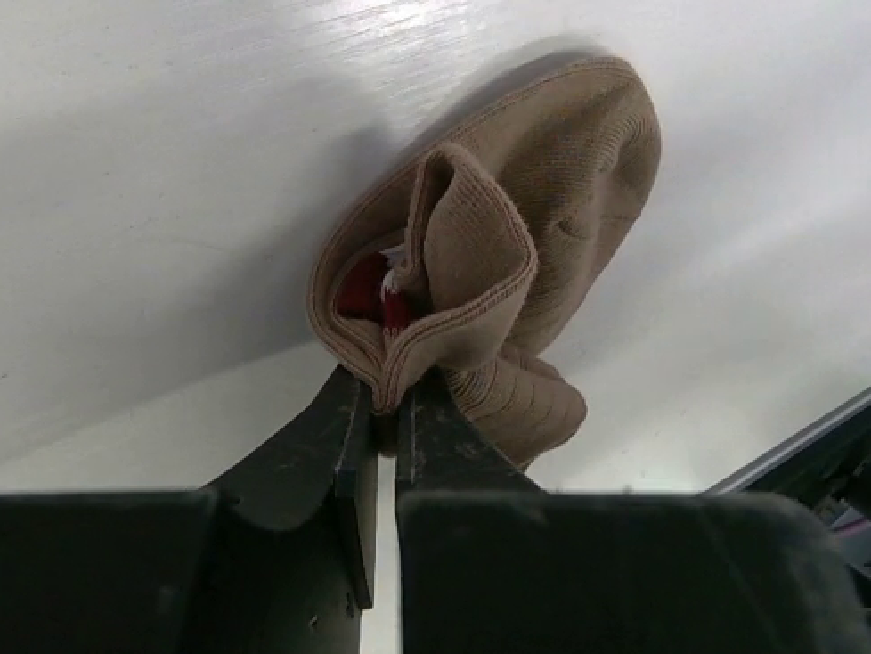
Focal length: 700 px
(1) Quick one: is the tan sock at <508, 214> leftward of the tool tip? Yes or no?
Solution: no
